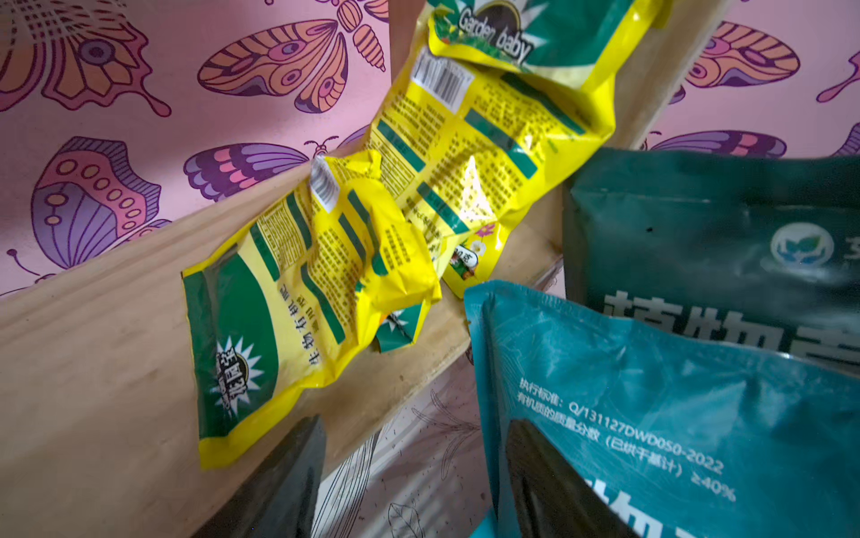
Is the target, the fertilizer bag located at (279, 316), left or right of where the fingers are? left
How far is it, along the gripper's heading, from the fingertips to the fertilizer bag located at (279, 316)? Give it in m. 0.064
